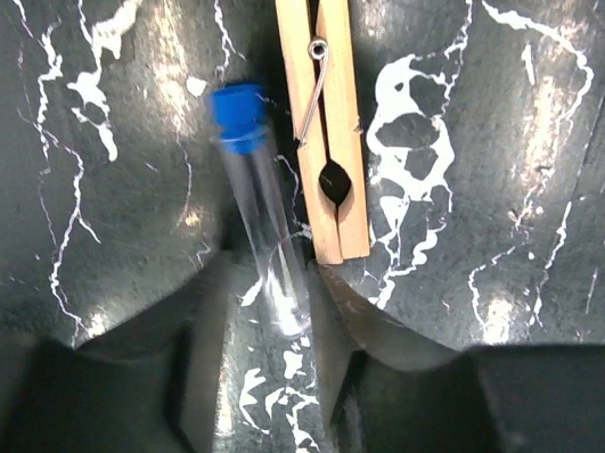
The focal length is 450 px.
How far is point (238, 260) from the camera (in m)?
0.152
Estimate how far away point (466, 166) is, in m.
0.132
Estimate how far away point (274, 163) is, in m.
0.132
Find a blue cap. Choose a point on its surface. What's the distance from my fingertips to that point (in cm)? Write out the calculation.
Where the fingertips would meet: pixel (270, 266), depth: about 14.9 cm
Blue cap: pixel (237, 105), depth: about 12.0 cm
Forward = object depth - fingertip depth = 12.0 - 14.9 = -2.9 cm
Right of the fingertips: about -0.9 cm
Down from the fingertips: about -4.7 cm
Total distance = sqrt(forward^2 + right^2 + down^2) = sqrt((-2.9)^2 + (-0.9)^2 + (-4.7)^2) = 5.6 cm
